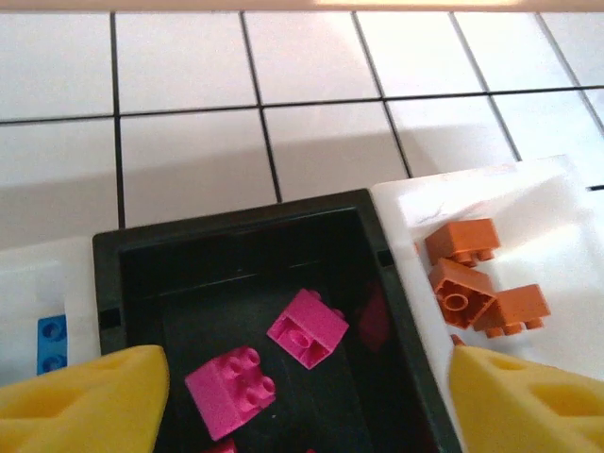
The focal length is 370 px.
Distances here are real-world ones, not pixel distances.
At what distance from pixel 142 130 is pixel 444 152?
0.728 feet

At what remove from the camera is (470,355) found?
3.33 inches

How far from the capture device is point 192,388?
179mm

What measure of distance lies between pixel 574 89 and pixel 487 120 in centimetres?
11.2

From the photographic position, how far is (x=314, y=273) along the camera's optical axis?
23.0 centimetres

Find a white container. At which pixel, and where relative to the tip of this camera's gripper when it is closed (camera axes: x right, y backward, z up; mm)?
(38, 283), offset (-104, -51, 13)

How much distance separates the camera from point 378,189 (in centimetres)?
17.4

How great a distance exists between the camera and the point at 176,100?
26.6 centimetres

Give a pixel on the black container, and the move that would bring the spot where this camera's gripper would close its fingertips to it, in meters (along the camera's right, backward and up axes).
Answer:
[236, 241], offset (-0.029, -0.070, 0.029)

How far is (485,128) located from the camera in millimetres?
306

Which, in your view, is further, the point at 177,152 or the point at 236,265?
the point at 177,152

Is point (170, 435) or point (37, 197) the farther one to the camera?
point (37, 197)

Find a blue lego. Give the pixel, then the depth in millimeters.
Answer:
[52, 344], 178 millimeters

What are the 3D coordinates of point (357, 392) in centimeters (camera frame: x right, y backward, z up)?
(3.2, -20.8, -9.2)

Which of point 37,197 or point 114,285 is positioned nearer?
point 114,285

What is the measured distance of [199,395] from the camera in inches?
7.03

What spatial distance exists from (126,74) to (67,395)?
257mm

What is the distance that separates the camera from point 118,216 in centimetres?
22.9

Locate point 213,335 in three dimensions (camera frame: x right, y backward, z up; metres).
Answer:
(-0.048, -0.208, -0.060)

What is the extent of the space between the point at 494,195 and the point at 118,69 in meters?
0.266
